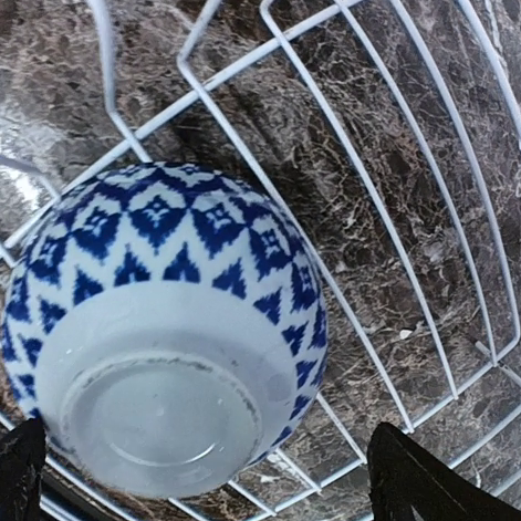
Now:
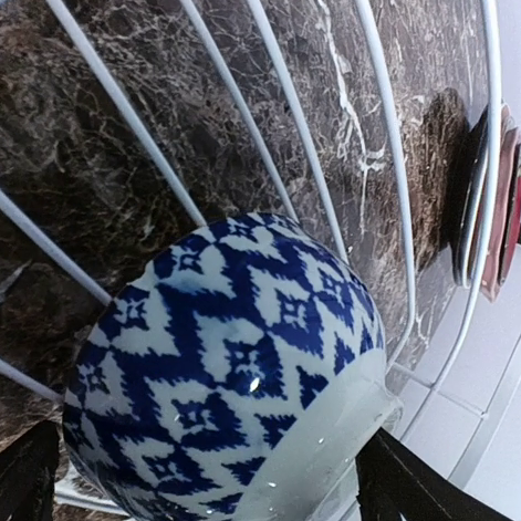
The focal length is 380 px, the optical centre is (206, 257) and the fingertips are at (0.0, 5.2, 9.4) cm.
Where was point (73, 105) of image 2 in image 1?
[306, 125]
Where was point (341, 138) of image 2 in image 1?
[520, 179]
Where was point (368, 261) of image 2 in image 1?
out of view
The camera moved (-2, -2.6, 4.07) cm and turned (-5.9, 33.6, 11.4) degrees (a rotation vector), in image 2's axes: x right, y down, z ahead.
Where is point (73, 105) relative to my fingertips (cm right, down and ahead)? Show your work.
Match in image 1: (306, 125)
Lens distortion: too large to triangulate
Depth by eye: about 9.0 cm
Right of the camera: about -3.5 cm
Down from the camera: about -4.0 cm
Offset = (right, down, depth) - fingertips = (-3.5, -4.0, 9.0) - (0.0, 5.2, 9.4) = (-3.5, -9.2, -0.4) cm
If I closed now, would that point be between the fingertips? no
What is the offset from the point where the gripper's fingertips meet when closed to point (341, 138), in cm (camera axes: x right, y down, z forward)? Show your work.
Match in image 1: (520, 179)
Lens distortion: too large to triangulate
Depth by eye: about 17.1 cm
Right of the camera: about 6.6 cm
Down from the camera: about -5.8 cm
Offset = (right, down, depth) - fingertips = (6.6, -5.8, 17.1) - (0.0, 5.2, 9.4) = (6.6, -11.0, 7.7) cm
If I closed now, would that point be between the fingertips? no
